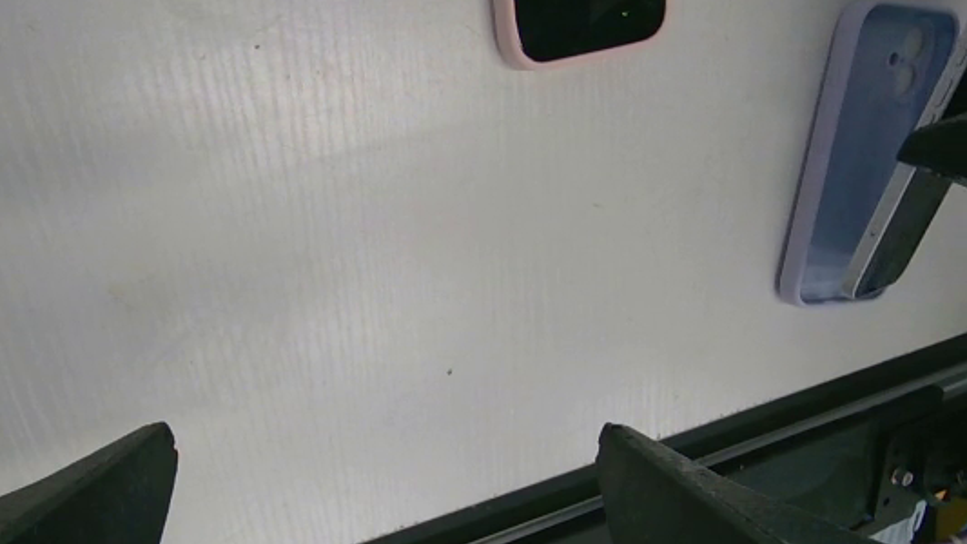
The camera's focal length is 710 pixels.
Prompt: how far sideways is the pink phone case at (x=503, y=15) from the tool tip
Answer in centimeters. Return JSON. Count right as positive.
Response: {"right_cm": 4.2}

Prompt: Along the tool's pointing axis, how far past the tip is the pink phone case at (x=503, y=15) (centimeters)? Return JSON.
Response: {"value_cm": 17.9}

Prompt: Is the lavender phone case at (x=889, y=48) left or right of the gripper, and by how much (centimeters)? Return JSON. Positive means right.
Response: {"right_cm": 24.4}

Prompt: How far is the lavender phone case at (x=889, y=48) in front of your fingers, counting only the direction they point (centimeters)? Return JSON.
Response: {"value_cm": 25.4}

